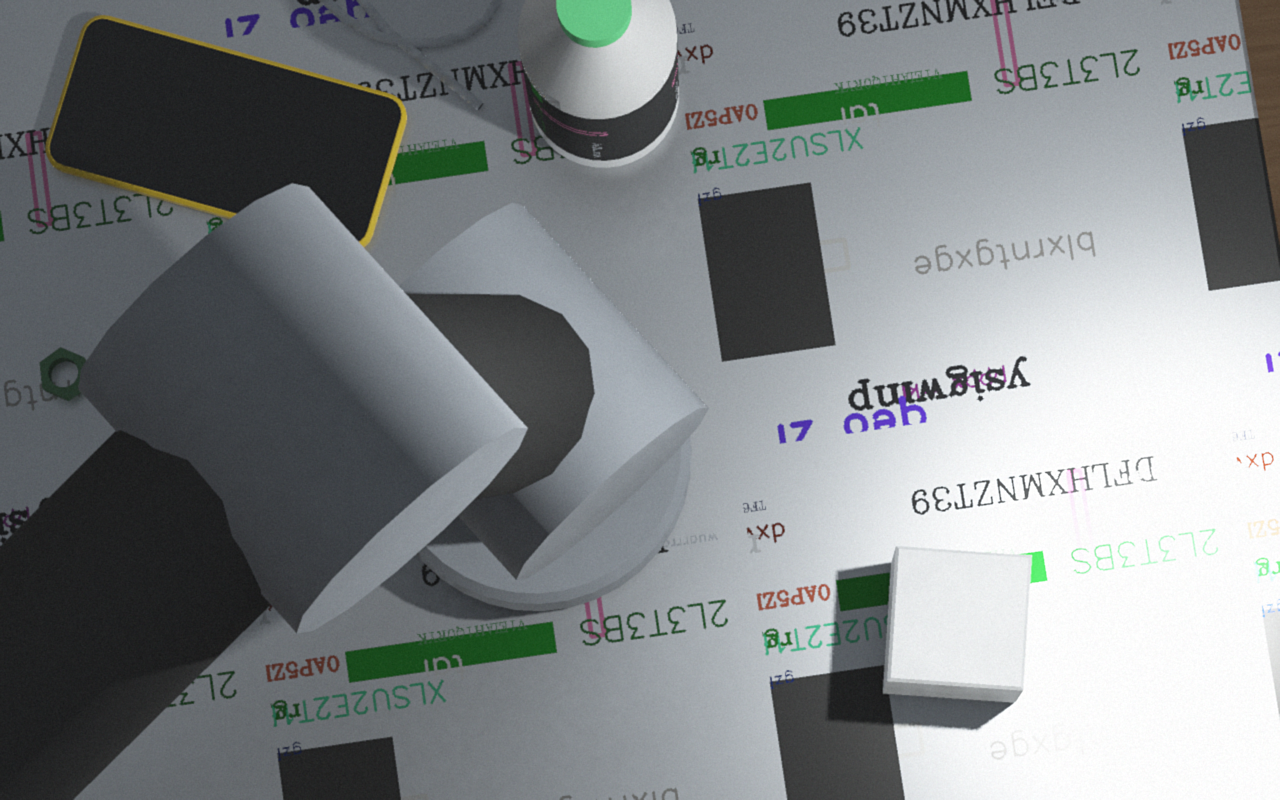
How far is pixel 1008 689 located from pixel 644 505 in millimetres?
171

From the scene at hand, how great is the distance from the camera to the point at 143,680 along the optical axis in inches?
62.63

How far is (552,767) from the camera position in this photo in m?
2.070

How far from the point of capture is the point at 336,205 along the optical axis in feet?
6.891

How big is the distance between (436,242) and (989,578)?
284 mm

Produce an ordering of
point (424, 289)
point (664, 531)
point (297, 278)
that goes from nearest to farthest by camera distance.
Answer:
point (297, 278) < point (424, 289) < point (664, 531)

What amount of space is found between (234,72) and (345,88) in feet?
0.159

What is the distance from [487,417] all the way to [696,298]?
53.4cm

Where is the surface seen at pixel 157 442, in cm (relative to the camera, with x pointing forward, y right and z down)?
(157.6, -15.6, 1.4)

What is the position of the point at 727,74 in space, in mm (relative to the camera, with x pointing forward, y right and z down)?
(2115, 38, -141)

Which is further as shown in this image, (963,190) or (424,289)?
(963,190)

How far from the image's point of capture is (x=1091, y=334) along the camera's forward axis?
6.873 feet

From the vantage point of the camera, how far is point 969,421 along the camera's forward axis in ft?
6.856

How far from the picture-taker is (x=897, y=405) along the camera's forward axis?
2.091m

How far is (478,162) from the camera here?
83.10 inches

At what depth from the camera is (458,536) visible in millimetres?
2051

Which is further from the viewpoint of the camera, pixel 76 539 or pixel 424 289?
pixel 424 289
